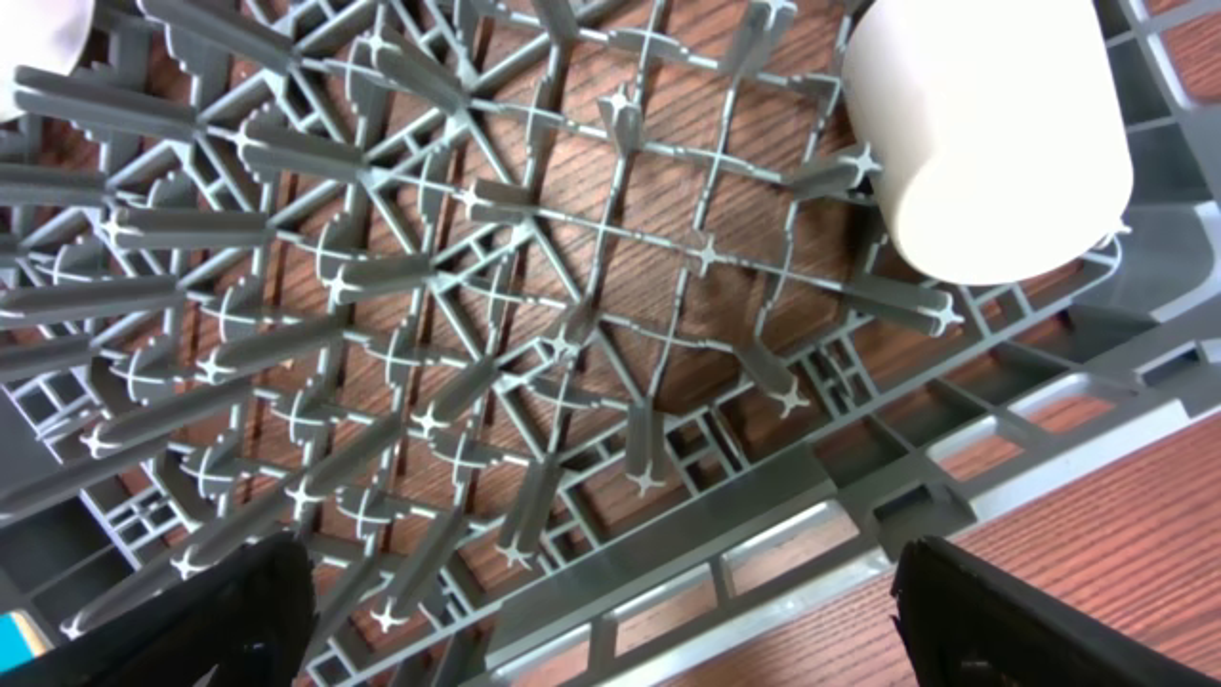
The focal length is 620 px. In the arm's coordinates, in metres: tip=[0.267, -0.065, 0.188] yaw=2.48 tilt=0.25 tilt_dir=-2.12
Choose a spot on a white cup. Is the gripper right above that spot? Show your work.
White cup: pixel (981, 98)
Going straight down, the gripper lands at: (620, 342)
Error right in the picture ≈ 0.096 m
Error up in the picture ≈ 0.086 m
Picture right, in the arm's axes = (cos(yaw), sin(yaw)) = (cos(2.48), sin(2.48)) = (-0.789, 0.614)
Picture up, in the arm's axes = (-sin(yaw), cos(yaw)) = (-0.614, -0.789)
Move = error right × picture right + error up × picture up = 0.096 × (-0.789, 0.614) + 0.086 × (-0.614, -0.789) = (-0.129, -0.009) m
Target = tip + move = (0.267, -0.065) + (-0.129, -0.009) = (0.138, -0.074) m
Length of the move = √((-0.129)² + (-0.009)²) = 0.129 m
Lined up (within 0.02 m)? 0.129 ≥ 0.02, so no
